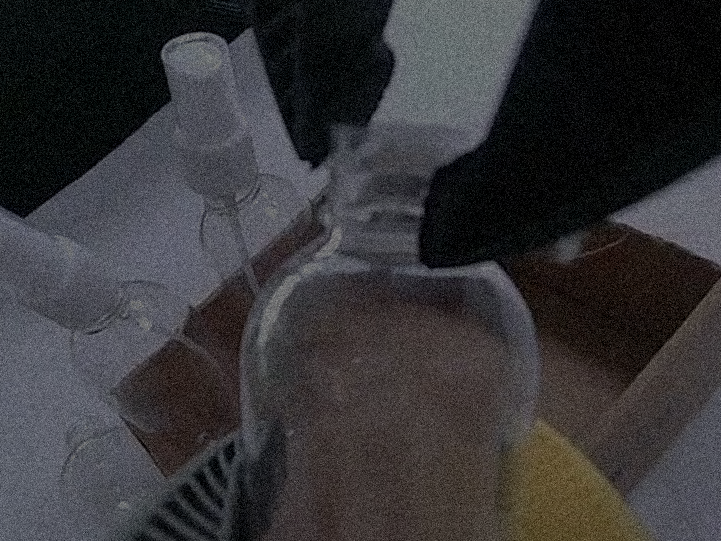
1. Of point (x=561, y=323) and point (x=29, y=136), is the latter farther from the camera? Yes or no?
yes
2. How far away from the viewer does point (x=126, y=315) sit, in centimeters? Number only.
18.4
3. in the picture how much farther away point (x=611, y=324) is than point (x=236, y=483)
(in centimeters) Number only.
14.9
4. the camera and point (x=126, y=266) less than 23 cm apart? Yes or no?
no
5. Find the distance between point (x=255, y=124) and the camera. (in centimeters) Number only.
35.7
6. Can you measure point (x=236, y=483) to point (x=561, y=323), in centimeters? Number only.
18.1
